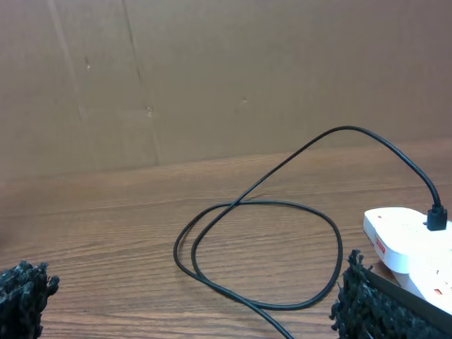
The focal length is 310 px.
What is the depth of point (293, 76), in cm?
55.9
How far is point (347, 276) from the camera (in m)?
0.093
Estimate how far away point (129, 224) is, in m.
0.469
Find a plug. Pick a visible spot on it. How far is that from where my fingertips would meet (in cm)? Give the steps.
Where the fingertips would meet: at (195, 280), depth ≈ 9.5 cm
Plug: at (438, 212), depth ≈ 26.4 cm
Forward = object depth − fingertip depth = 26.4 − 9.5 = 16.9 cm
Right of the fingertips ≈ 21.2 cm
Down from the fingertips ≈ 0.4 cm
Total distance = √(forward² + right² + down²) = √(16.9² + 21.2² + 0.4²) = 27.1 cm
